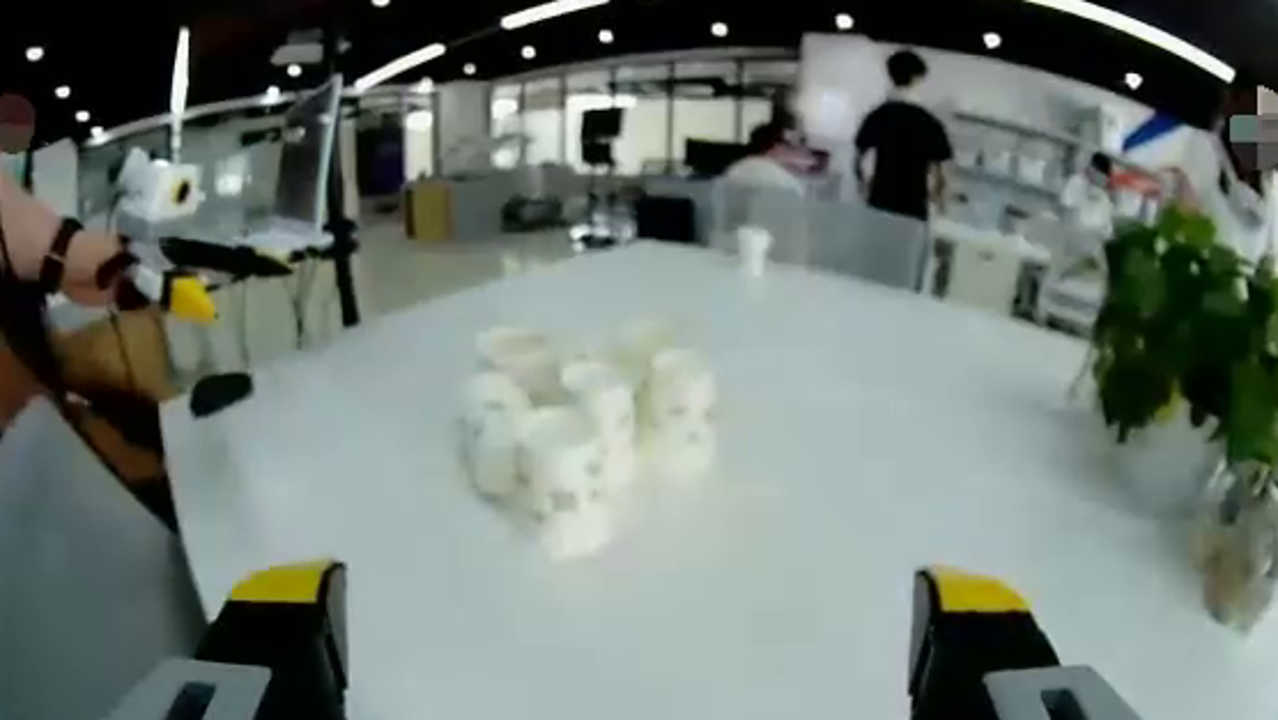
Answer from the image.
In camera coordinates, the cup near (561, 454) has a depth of 11.3 in.
